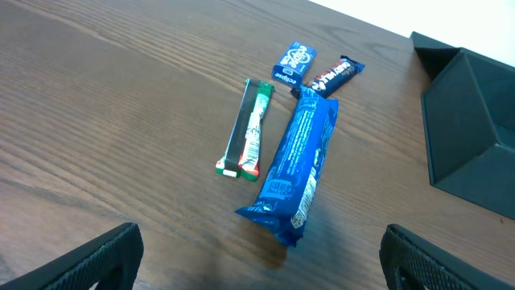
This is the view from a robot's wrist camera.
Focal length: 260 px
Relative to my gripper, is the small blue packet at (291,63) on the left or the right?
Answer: To reach the small blue packet at (291,63), the hand has to go right.
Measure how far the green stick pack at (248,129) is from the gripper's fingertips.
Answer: The separation between the fingertips and the green stick pack at (248,129) measures 17.0 cm.
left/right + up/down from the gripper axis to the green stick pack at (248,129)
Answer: The alignment correction needed for the green stick pack at (248,129) in the end effector's frame is 1.1 cm to the left and 2.7 cm down.
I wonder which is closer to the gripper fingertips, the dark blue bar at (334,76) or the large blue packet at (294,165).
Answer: Of the dark blue bar at (334,76) and the large blue packet at (294,165), the one the claw is nearest to is the large blue packet.
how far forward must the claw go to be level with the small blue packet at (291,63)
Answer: Along where the gripper points, the separation between its tips and the small blue packet at (291,63) is 28.3 cm.
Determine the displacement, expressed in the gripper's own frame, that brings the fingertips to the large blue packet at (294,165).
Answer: In the end effector's frame, the offset from the fingertips to the large blue packet at (294,165) is 2.8 cm to the right, 3.5 cm down and 11.2 cm forward.
